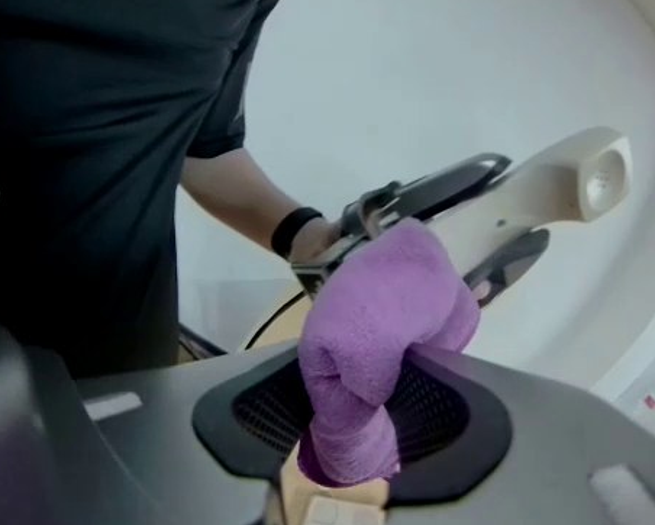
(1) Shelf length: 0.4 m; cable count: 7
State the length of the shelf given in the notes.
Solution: 0.4 m
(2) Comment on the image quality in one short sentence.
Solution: The image is slightly soft, with fairly even lighting and a pale background.
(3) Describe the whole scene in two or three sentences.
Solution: A purple cloth hangs in front of the camera, in the middle of a grey and black gripper. Behind it, a person in a dark short-sleeved shirt with a black wristband holds a grey and black device, and a cream telephone handset is beside it. The background is a plain, pale surface.
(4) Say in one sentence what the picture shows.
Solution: A purple cloth is seen up close at a gripper, with a cream telephone handset and a person in dark clothing behind it.
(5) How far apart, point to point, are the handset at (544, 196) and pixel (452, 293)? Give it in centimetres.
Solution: 8.3
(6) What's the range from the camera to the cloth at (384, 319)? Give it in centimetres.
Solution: 8.6
